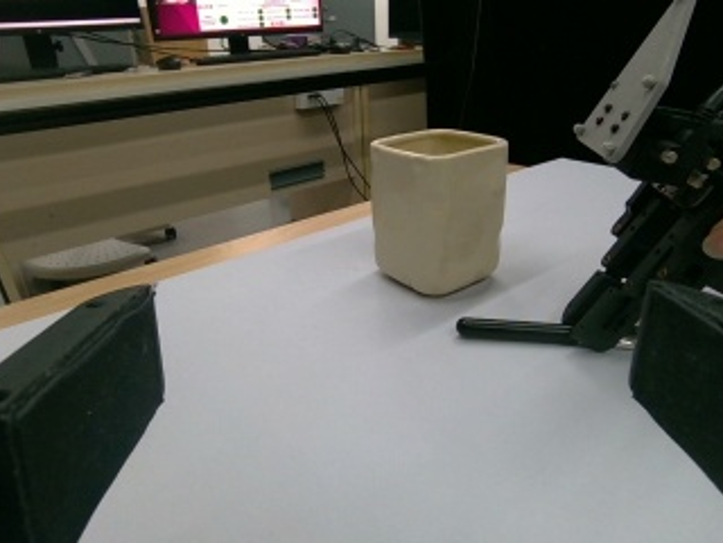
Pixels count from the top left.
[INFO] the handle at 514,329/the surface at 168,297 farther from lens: the surface at 168,297
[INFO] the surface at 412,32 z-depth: 2.510 m
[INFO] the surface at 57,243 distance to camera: 1.281 m
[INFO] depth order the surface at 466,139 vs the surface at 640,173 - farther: the surface at 466,139
